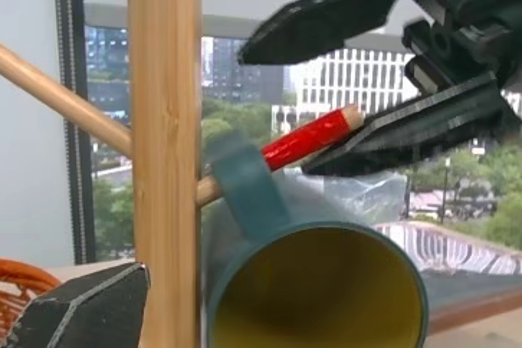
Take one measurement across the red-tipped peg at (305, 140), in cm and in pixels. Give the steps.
Real size ~ 3.6 cm
Endpoints: (265, 162), (358, 113)
Size in the image = sqrt((358 - 265)**2 + (162 - 113)**2) = 105 px
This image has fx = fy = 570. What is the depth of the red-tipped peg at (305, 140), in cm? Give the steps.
Depth = focal length * real size / size in the image = 570 * 3.6 / 105 = 19.5 cm
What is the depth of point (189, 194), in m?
0.178
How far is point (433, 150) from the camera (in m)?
0.197
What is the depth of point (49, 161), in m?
0.624
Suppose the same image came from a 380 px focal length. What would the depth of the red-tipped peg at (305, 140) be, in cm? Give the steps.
Depth = focal length * real size / size in the image = 380 * 3.6 / 105 = 13.0 cm
